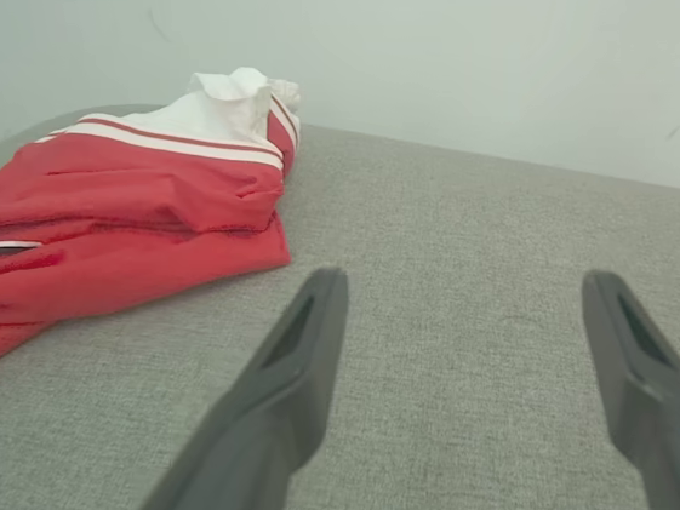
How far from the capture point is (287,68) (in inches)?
26.44

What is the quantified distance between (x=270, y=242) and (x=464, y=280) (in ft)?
0.335

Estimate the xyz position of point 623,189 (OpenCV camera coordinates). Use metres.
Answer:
(0.221, -0.052, 0.432)

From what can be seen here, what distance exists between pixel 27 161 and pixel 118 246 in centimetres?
9.8

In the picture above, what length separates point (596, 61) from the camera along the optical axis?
0.599 m

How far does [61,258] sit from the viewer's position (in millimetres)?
277

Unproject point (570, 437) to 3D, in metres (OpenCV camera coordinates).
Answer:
(0.093, 0.074, 0.224)

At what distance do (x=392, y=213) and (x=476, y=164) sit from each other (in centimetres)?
12.5

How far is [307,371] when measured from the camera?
8.7 centimetres

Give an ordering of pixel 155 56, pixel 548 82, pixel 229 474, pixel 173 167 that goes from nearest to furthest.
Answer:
pixel 229 474 → pixel 173 167 → pixel 548 82 → pixel 155 56

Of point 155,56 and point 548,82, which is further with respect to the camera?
point 155,56

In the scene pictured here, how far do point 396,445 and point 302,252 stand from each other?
130 mm

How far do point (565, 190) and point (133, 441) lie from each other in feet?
1.087

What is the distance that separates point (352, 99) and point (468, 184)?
30.3 cm

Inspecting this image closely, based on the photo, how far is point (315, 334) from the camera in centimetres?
9.4

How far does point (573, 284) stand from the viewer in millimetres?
306

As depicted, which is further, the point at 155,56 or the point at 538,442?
the point at 155,56

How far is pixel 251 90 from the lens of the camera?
351 mm

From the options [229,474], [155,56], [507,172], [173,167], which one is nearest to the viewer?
[229,474]

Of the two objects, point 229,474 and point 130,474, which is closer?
point 229,474

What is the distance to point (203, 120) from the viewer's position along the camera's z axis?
34.8 centimetres

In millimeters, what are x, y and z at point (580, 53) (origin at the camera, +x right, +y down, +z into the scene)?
(255, -217, 599)

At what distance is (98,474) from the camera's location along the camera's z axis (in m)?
0.218
